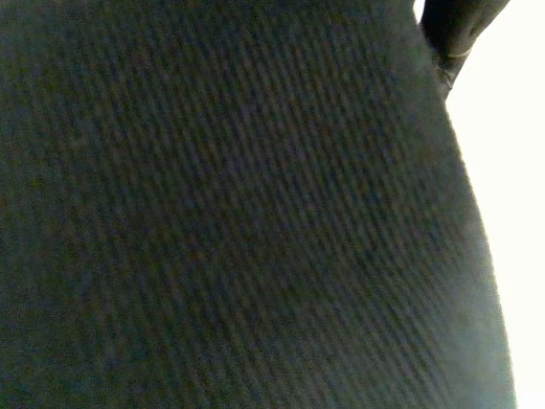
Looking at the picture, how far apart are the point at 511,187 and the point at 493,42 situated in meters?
0.26

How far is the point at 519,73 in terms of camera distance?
62.5cm

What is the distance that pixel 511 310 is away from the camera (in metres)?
0.48

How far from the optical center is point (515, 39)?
653 mm

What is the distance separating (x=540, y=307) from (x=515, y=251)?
0.07 metres

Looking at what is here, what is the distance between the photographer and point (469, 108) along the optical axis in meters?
0.59

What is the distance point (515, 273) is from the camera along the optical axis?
0.50 meters

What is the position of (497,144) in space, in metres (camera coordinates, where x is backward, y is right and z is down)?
(-0.572, 0.310, -0.082)

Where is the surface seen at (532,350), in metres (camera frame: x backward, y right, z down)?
(-0.467, 0.287, 0.162)

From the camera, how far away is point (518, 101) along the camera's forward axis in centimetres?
60.4

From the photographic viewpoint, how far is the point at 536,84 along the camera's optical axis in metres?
0.62

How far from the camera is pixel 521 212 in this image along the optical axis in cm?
53.4

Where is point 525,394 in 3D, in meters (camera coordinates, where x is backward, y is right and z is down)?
(-0.449, 0.268, 0.201)

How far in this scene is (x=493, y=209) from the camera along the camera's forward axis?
533 millimetres
